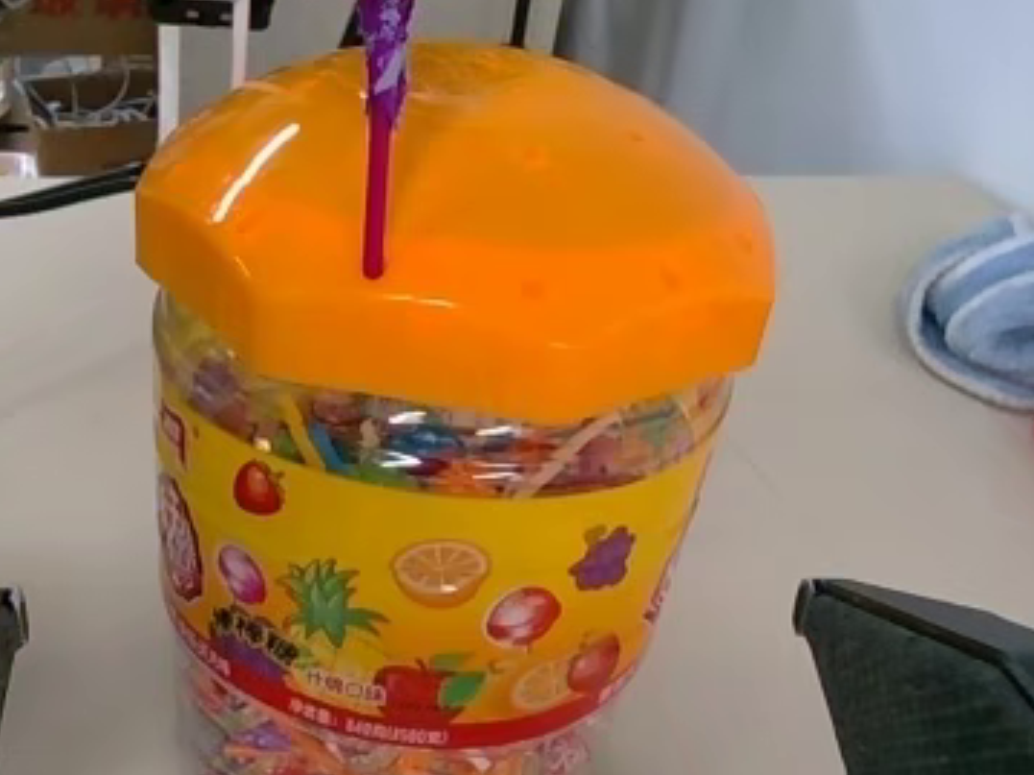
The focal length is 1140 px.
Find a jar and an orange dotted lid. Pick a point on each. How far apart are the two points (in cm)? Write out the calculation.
Jar: at (430, 471), depth: about 23.0 cm
Orange dotted lid: at (577, 275), depth: about 21.1 cm
Difference across the image: about 4.4 cm
Depth difference = 23.0 - 21.1 = 1.9 cm
Total distance = sqrt(difference across the image^2 + depth difference^2) = sqrt(4.4^2 + 1.9^2) = 4.8 cm
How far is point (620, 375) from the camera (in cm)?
21.8
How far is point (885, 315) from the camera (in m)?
0.675
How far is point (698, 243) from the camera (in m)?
0.225
